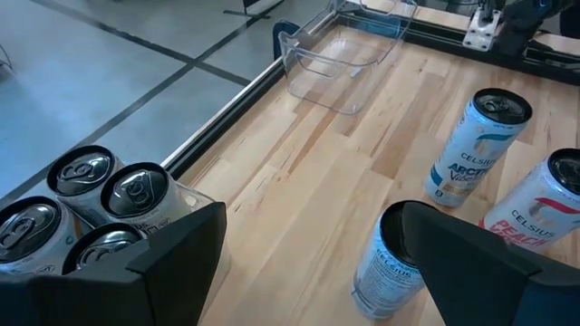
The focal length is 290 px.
Operator: How much farther forward along the gripper's axis is the pale blue can at <476, 144> than the fingertips (mm)? Leave out the unit.
Robot: 199
Operator: Looking down from my wrist, is the pale blue can at <476, 144> off to my left?
Robot: Nope
